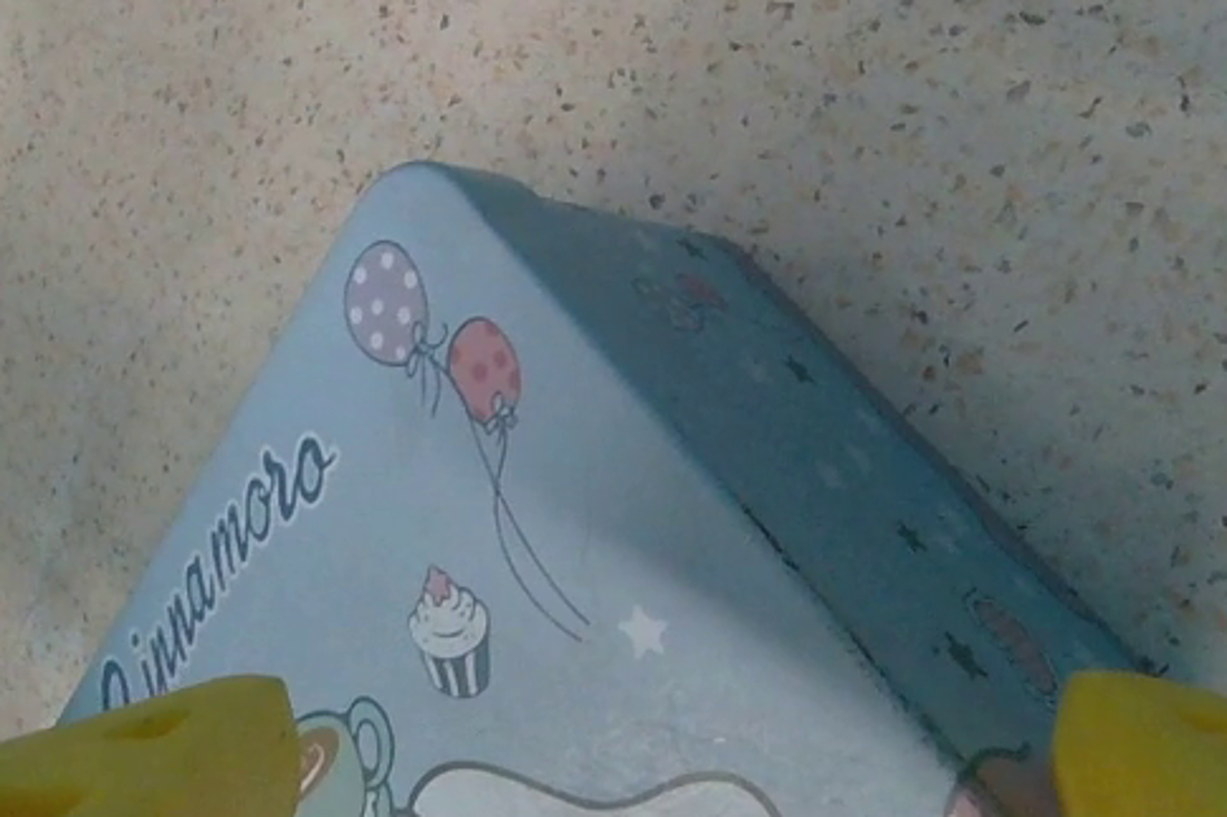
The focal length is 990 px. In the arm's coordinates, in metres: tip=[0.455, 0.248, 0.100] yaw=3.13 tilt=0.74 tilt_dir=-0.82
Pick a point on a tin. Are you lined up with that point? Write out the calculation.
Tin: at (603, 598)
Spot straight below the gripper: (734, 689)
Error right in the image ≈ -0.017 m
Error up in the image ≈ 0.008 m
Image right, in the arm's axes = (cos(yaw), sin(yaw)) = (cos(3.13), sin(3.13)) = (-1.000, 0.012)
Image up, in the arm's axes = (-sin(yaw), cos(yaw)) = (-0.012, -1.000)
Move = error right · image right + error up · image up = -0.017 · (-1.000, 0.012) + 0.008 · (-0.012, -1.000) = (0.017, -0.008) m
Target = tip + move = (0.455, 0.248) + (0.017, -0.008) = (0.472, 0.240) m
Distance to move = √(0.017² + (-0.008)²) = 0.019 m
Lined up (within 0.02 m)? 0.019 < 0.02, so yes
